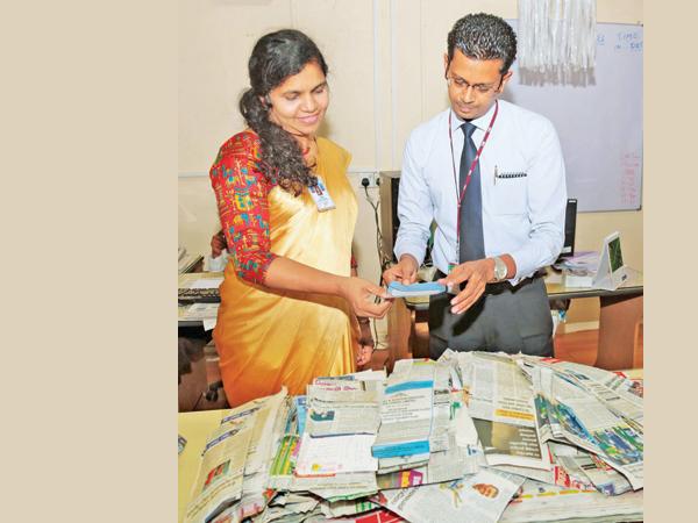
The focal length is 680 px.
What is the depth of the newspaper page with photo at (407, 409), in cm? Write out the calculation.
Endpoints: (409, 359), (400, 457)
Physical span ≈ 20.3 cm
Span in pixels = sqrt((409 - 400)^2 + (457 - 359)^2) = 98 px
Depth = focal length * physical span / span in pixels = 680 * 20.3 / 98 = 140.9 cm
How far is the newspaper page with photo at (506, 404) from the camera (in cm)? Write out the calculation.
Endpoints: (489, 354), (517, 466)
Physical span ≈ 24.2 cm
Span in pixels = sqrt((517 - 489)^2 + (466 - 354)^2) = 115 px
Depth = focal length * physical span / span in pixels = 680 * 24.2 / 115 = 143.1 cm
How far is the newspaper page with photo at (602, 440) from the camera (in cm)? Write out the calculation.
Endpoints: (552, 375), (641, 488)
Physical span ≈ 29.7 cm
Span in pixels = sqrt((641 - 552)^2 + (488 - 375)^2) = 144 px
Depth = focal length * physical span / span in pixels = 680 * 29.7 / 144 = 140.2 cm
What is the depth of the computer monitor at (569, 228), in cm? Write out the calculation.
Endpoints: (574, 198), (566, 257)
Physical span ≈ 28.1 cm
Span in pixels = sqrt((574 - 566)^2 + (257 - 198)^2) = 60 px
Depth = focal length * physical span / span in pixels = 680 * 28.1 / 60 = 318.5 cm
